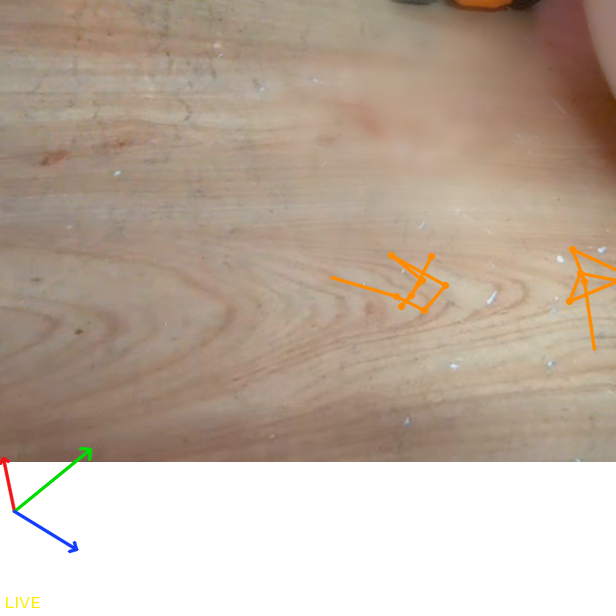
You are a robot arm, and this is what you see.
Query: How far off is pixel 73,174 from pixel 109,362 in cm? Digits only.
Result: 7.1
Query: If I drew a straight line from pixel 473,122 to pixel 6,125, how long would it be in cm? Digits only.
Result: 17.7
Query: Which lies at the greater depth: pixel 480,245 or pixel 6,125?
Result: pixel 6,125
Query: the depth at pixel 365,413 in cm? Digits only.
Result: 15.3
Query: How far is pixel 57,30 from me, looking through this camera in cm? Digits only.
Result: 25.1
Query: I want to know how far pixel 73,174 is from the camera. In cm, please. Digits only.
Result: 20.7
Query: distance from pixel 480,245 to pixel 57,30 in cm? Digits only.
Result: 19.5
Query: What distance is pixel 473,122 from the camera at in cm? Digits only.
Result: 21.9
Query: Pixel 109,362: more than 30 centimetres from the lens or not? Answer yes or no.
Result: No
